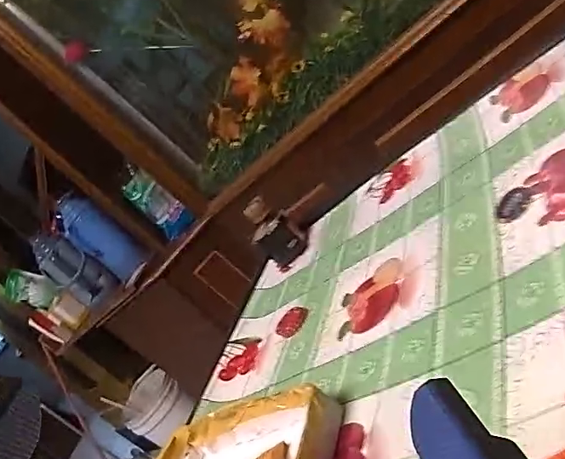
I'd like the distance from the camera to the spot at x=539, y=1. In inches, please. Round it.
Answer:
about 40in
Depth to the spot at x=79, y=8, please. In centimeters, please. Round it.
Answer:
about 137cm
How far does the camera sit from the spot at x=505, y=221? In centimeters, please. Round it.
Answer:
about 40cm
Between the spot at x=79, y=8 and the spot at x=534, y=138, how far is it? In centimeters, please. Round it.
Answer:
about 136cm
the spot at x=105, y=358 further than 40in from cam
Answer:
yes
